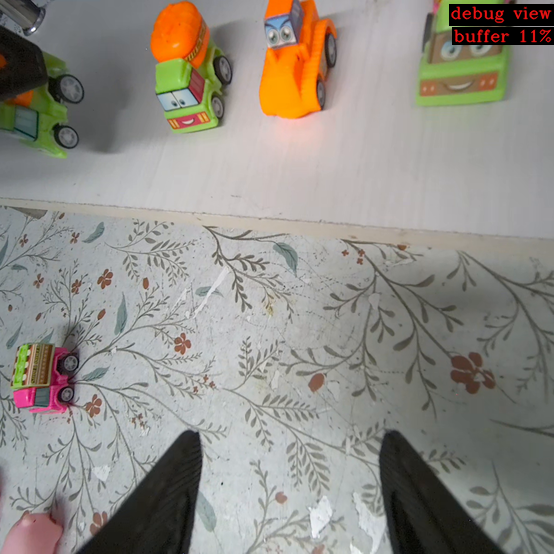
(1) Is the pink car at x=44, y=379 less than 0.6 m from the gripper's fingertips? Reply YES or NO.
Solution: YES.
